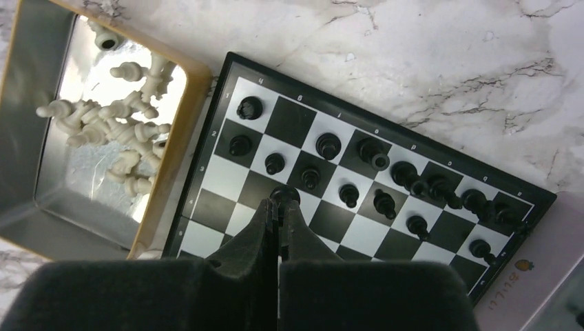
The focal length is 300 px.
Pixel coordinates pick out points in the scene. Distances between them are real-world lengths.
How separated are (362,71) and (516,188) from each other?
0.154 metres

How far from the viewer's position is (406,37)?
0.732 ft

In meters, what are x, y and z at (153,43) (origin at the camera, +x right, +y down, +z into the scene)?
(-0.096, -0.085, 0.205)

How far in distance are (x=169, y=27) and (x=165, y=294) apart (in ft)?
0.808

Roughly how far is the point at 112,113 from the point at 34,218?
0.130 m

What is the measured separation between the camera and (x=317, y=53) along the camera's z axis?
230mm

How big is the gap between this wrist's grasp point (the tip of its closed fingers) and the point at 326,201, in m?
0.103

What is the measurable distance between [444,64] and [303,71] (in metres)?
0.108

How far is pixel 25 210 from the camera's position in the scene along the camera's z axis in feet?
0.865

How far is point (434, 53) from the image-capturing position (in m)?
0.225

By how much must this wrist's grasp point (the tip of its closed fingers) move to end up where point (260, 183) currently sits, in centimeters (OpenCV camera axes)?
(-2.2, -0.5, 9.6)

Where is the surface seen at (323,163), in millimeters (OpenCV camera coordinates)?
(24, -3, 238)

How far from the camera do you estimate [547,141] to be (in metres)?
0.239

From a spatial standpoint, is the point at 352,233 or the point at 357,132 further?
the point at 352,233

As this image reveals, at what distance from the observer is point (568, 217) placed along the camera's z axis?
0.756 ft

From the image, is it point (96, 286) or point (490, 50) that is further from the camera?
point (490, 50)

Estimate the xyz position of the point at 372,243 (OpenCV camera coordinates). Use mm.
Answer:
(68, 65, 255)

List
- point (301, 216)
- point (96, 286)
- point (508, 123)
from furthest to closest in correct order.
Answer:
1. point (508, 123)
2. point (301, 216)
3. point (96, 286)

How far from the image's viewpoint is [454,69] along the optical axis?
0.747 feet

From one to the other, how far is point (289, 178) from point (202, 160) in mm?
72

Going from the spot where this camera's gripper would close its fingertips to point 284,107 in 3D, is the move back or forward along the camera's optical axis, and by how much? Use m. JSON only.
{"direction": "forward", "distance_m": 0.078}

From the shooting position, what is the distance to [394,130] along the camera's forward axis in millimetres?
227

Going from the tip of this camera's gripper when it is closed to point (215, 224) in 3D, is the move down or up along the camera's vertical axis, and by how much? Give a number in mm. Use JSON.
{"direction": "down", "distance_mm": 31}

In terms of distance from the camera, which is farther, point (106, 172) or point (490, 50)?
point (106, 172)

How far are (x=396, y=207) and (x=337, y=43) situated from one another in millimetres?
139

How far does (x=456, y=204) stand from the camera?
0.208m

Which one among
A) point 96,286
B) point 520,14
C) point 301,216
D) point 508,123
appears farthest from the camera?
point 508,123
